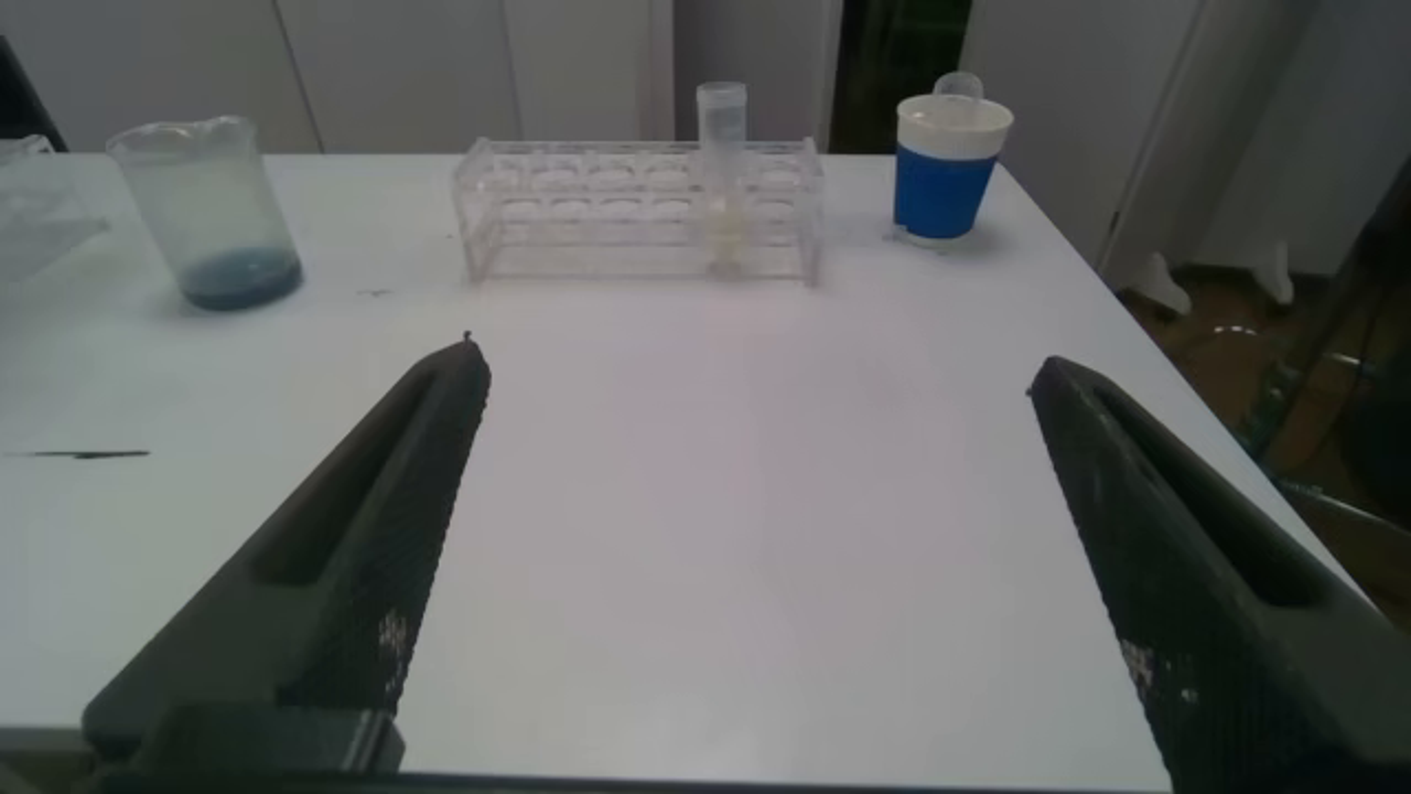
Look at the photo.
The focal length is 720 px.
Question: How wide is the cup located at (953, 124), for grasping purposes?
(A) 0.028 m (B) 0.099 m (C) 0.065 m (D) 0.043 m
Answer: (C)

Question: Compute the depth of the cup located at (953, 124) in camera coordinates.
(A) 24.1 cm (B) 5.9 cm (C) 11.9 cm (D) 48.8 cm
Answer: (D)

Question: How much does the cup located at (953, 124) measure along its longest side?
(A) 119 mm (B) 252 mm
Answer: (A)

